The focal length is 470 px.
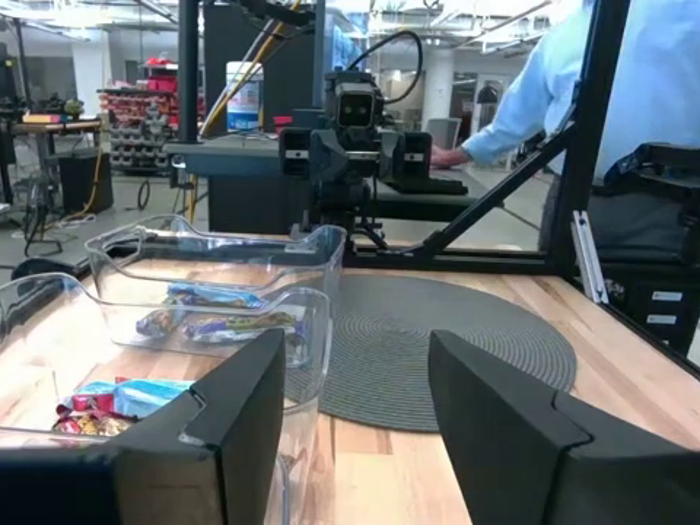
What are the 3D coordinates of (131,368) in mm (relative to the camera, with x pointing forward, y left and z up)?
(419, 201, -97)

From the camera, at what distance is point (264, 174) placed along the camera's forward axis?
1.075 metres

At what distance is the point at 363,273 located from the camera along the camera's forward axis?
0.731 m

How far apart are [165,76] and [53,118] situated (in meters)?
1.204

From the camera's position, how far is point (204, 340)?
1.545 ft

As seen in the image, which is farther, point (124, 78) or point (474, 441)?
point (124, 78)

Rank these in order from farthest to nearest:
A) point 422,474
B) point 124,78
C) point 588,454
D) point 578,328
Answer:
point 124,78 → point 578,328 → point 422,474 → point 588,454

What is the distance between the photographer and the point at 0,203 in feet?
11.690

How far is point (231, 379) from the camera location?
77 mm

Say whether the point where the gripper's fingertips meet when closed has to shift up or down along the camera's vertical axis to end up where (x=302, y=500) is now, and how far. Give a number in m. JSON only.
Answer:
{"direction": "down", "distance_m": 0.131}

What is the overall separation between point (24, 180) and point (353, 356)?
13.527 feet

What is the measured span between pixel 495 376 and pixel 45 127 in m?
4.493

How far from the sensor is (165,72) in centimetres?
457.3

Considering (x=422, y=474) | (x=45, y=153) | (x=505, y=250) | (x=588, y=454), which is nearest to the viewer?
(x=588, y=454)

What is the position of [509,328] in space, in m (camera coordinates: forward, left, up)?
(0.563, -0.185, -0.077)

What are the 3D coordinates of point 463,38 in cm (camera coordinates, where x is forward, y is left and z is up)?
(419.9, -97.7, 195.1)

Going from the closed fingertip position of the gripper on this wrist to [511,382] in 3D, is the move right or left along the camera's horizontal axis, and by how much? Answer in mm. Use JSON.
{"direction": "right", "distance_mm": 25}

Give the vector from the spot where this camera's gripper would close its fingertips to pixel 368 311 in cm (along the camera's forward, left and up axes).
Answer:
(46.9, -1.9, -3.9)

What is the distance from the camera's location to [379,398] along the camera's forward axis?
41.6 centimetres

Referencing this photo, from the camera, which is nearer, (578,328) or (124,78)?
(578,328)

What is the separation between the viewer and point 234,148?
1.081 meters

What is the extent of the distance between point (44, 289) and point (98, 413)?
11.42 inches

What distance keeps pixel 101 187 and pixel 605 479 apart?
15.133 feet

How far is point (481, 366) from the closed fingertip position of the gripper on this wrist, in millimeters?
32

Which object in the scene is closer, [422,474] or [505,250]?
[422,474]

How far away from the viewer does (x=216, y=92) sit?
1.364 metres

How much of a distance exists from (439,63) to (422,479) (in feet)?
14.310
